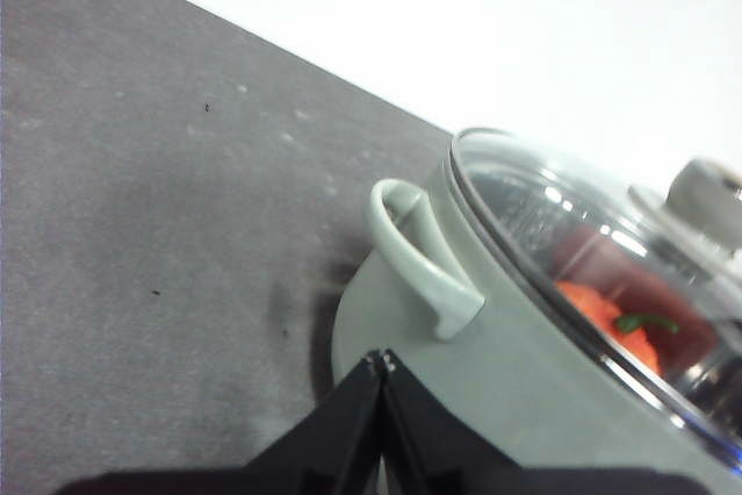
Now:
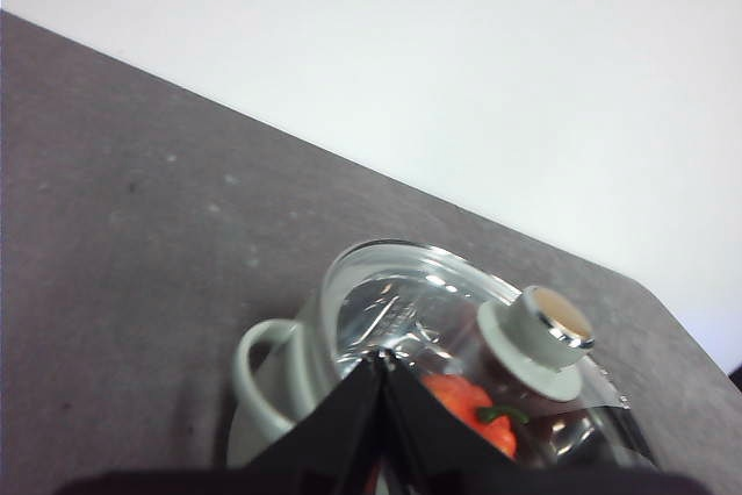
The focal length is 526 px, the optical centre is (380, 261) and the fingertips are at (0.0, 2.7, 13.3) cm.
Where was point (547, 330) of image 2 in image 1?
[731, 194]
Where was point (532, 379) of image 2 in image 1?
[708, 257]
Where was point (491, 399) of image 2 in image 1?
[626, 309]
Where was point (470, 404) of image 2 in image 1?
[605, 314]
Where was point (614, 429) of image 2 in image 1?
out of view
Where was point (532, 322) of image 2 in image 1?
[711, 187]
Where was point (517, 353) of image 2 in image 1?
[688, 230]
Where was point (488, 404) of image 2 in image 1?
[622, 317]
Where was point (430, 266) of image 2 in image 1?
[545, 176]
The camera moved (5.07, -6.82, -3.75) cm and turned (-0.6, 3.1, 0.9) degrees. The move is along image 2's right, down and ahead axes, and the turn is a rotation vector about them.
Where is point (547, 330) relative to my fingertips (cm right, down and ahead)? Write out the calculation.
Match in image 1: (731, 194)
Lens distortion: small
With the camera's turn undone = (731, 194) rotated by (0.6, -3.1, -0.9) degrees = (691, 186)
Disparity in x = 691 - 547 = 144 px
Pixels from centre = 691 - 380 = 311 px
Depth = (focal length * move right - pixels from centre * move ahead) / disparity = (526 * 5.07 - 311 * (-3.75)) / 144 = (2666.82 - (-1166.25)) / 144 = 3833.07 / 144 = 26.6 cm
Right of the camera = (x - centre x) * depth / focal length = (547 - 380) * 26.6 / 526 = 8.4 cm
Down from the camera = (y - centre y) * depth / focal length = (330 - 261) * 26.6 / 526 = 3.5 cm
From the fingertips = (right, down, depth) - fingertips = (8.4, 3.5, 26.6) - (0.0, 2.7, 13.3) = (8.4, 0.8, 13.3) cm
Between the fingers? no
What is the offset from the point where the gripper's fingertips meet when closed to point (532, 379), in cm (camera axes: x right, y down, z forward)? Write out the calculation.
Match in image 1: (708, 257)
Lens distortion: small
With the camera's turn undone = (708, 257) rotated by (0.6, -3.1, -0.9) degrees = (670, 247)
Disparity in x = 670 - 532 = 138 px
Pixels from centre = 670 - 380 = 290 px
Depth = (focal length * move right - pixels from centre * move ahead) / disparity = (526 * 5.07 - 290 * (-3.75)) / 138 = (2666.82 - (-1087.5)) / 138 = 3754.32 / 138 = 27.2 cm
Right of the camera = (x - centre x) * depth / focal length = (532 - 380) * 27.2 / 526 = 7.9 cm
Down from the camera = (y - centre y) * depth / focal length = (379 - 261) * 27.2 / 526 = 6.1 cm
From the fingertips = (right, down, depth) - fingertips = (7.9, 6.1, 27.2) - (0.0, 2.7, 13.3) = (7.9, 3.4, 13.9) cm
Between the fingers? no
